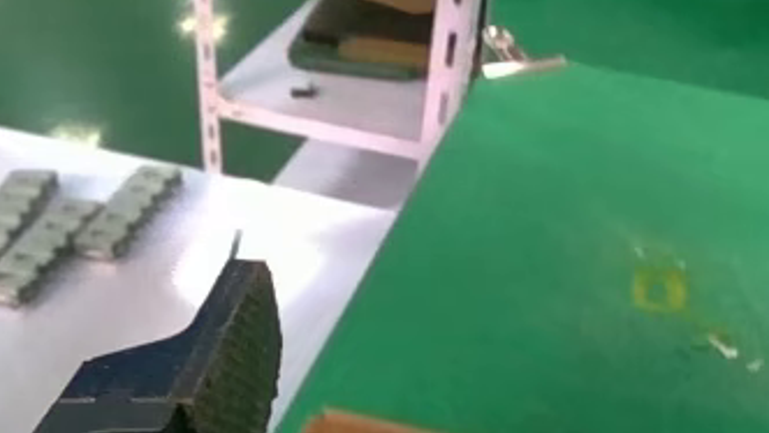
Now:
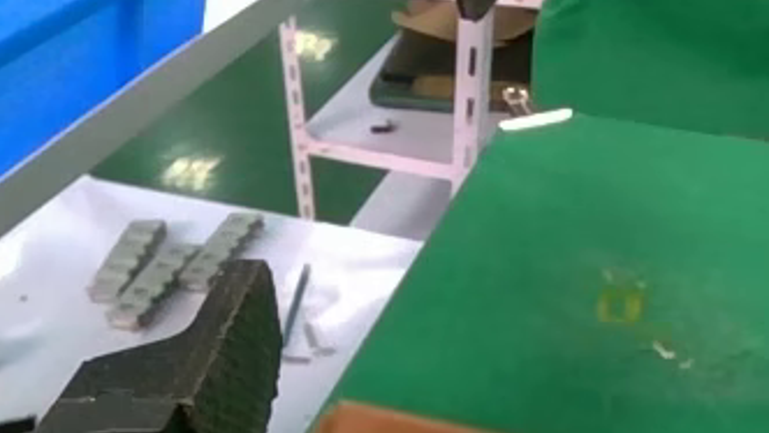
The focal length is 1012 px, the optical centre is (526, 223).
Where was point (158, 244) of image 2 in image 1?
[47, 199]
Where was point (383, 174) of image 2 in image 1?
[299, 147]
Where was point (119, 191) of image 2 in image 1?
out of view
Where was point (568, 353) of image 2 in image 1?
[604, 347]
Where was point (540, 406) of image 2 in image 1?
[578, 417]
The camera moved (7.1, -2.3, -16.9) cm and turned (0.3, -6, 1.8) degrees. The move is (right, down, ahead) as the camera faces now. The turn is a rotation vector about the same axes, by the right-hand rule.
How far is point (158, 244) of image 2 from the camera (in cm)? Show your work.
In image 1: (47, 199)
Lens distortion: small
With the camera's turn undone = (47, 199) rotated by (-0.3, 6, -1.8) degrees = (171, 218)
Disparity in y = 218 - 244 = -26 px
Pixels from centre = 218 - 223 = -5 px
Depth = (focal length * move down - pixels from centre * move ahead) / disparity = (1012 * (-2.3) - (-5) * (-16.9)) / (-26) = (-2327.6 - 84.5) / (-26) = -2412.1 / (-26) = 92.8 cm
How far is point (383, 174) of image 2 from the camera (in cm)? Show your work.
In image 1: (299, 147)
Lens distortion: small
With the camera's turn undone = (299, 147) rotated by (-0.3, 6, -1.8) degrees = (406, 159)
Disparity in x = 406 - 383 = 23 px
Pixels from centre = 406 - 526 = -120 px
Depth = (focal length * move right - pixels from centre * move ahead) / disparity = (1012 * 7.1 - (-120) * (-16.9)) / 23 = (7185.2 - 2028) / 23 = 5157.2 / 23 = 224.2 cm
